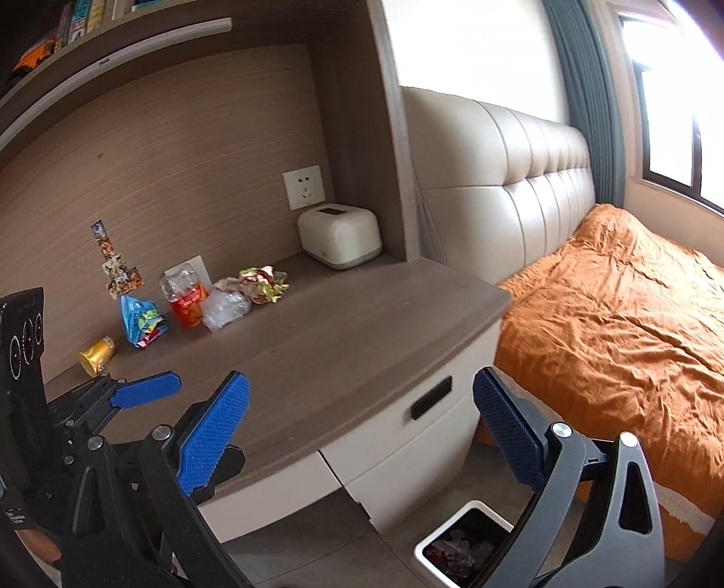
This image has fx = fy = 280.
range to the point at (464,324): 33.1 cm
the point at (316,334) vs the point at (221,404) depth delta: 27.4 cm
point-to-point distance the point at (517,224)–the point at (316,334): 68.6 cm
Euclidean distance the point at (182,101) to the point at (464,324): 62.4 cm
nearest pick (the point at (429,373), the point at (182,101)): the point at (429,373)
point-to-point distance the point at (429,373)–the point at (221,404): 23.9 cm
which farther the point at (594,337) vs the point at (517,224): the point at (517,224)
